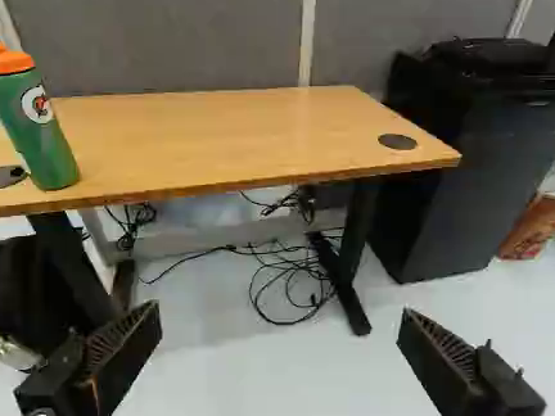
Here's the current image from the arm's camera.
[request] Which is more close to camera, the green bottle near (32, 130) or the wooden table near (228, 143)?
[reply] the green bottle
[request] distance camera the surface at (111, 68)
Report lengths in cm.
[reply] 94.4cm
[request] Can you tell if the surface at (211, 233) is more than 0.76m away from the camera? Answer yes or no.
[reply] yes
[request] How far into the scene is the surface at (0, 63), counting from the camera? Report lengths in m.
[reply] 0.402m
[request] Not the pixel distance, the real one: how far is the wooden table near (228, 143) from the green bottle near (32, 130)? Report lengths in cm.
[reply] 36.1cm
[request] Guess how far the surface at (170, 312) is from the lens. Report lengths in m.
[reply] 1.069m
